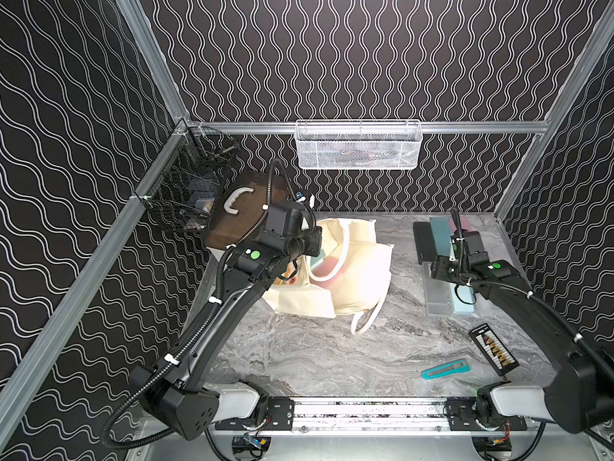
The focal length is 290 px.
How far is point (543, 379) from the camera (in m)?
0.821
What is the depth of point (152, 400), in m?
0.432
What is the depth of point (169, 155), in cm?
83.5
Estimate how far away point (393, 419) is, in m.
0.761
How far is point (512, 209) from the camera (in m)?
1.194
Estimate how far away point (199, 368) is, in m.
0.412
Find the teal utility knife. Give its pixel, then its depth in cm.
(451, 367), 83.1 cm
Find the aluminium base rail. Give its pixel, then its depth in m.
(323, 412), 0.768 m
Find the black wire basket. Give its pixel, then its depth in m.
(185, 193), 0.947 m
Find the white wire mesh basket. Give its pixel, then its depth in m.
(317, 144), 0.864 m
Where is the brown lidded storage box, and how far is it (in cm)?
(244, 198), 101.3 cm
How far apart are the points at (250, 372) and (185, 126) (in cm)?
78.7
